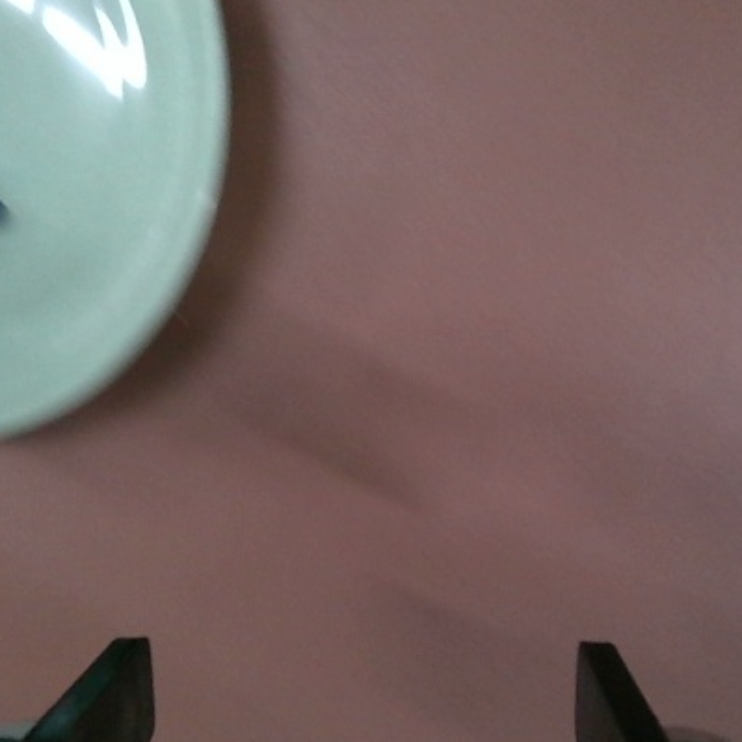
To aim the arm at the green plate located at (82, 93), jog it 85 mm left and 150 mm up.
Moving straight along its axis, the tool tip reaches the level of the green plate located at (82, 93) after 57 mm.
